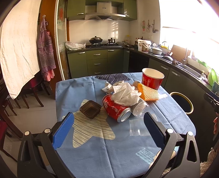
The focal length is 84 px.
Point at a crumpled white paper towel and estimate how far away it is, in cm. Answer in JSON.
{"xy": [125, 94], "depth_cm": 29.1}
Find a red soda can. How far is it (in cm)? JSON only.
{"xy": [116, 109], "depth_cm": 27.2}
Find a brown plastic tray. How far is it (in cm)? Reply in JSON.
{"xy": [90, 110], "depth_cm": 33.4}
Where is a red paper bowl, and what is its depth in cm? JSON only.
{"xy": [152, 78], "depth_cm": 36.8}
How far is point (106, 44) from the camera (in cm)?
191.8
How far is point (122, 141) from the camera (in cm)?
22.7
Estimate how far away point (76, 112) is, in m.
0.328
